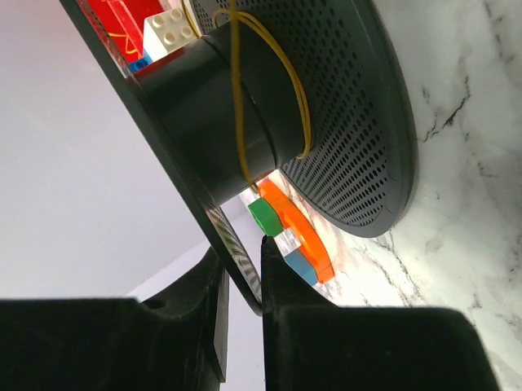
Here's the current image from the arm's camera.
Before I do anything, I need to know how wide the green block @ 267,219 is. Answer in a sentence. The real width of the green block @ 267,219 is roughly 2.1 centimeters.
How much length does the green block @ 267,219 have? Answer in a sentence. The longest visible dimension of the green block @ 267,219 is 4.3 centimeters.
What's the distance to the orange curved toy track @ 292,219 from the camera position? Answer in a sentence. From the viewpoint of this photo, the orange curved toy track @ 292,219 is 32.1 centimeters away.
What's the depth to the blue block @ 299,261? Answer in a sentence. The camera is separated from the blue block @ 299,261 by 34.0 centimeters.
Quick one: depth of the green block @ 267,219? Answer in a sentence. From the viewpoint of this photo, the green block @ 267,219 is 32.8 centimeters away.
